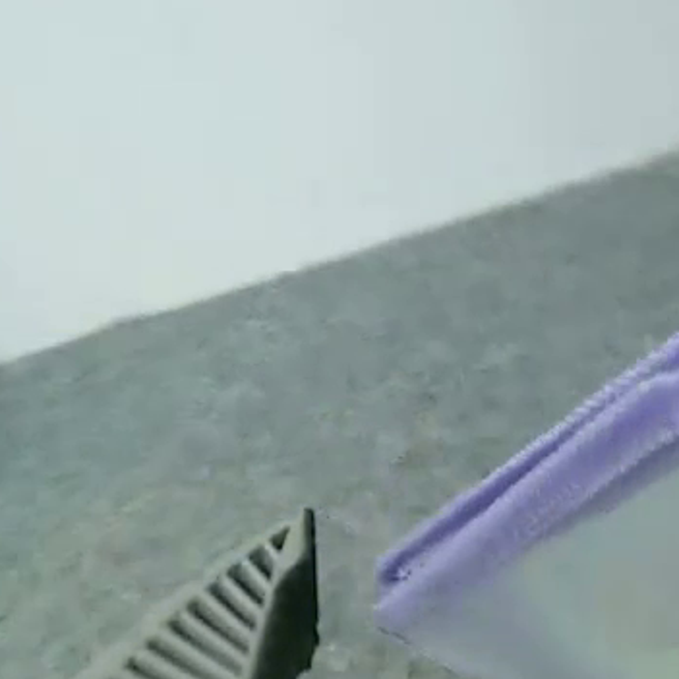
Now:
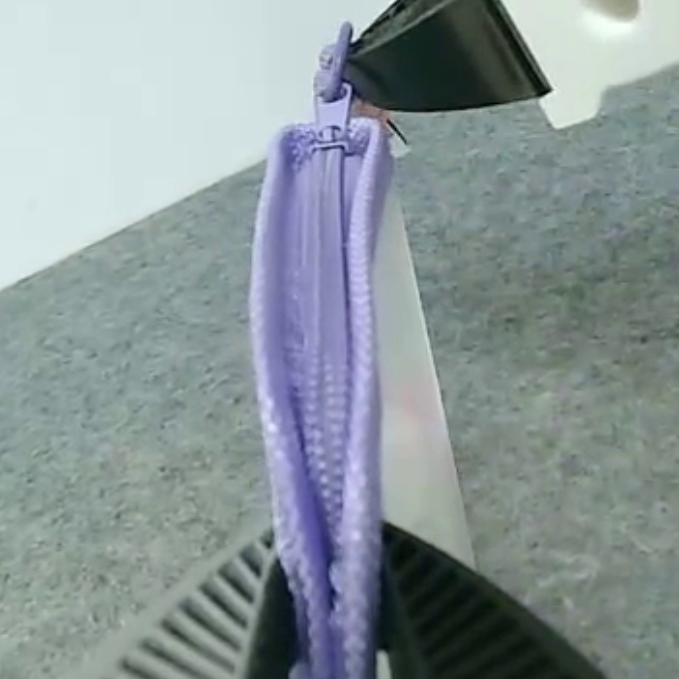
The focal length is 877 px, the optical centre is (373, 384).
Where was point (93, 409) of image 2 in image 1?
[355, 389]
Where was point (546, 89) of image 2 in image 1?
moved
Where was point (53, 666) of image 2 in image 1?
hidden
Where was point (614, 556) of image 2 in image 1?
out of view
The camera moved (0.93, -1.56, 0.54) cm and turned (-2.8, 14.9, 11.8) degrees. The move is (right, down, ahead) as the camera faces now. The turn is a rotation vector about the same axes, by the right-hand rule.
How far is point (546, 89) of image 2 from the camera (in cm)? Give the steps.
Match in image 1: it moved, so can't triangulate
Estimated depth ~ 19.0 cm
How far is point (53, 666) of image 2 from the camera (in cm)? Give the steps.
Match in image 1: hidden, so can't triangulate
Estimated depth ~ 31.8 cm
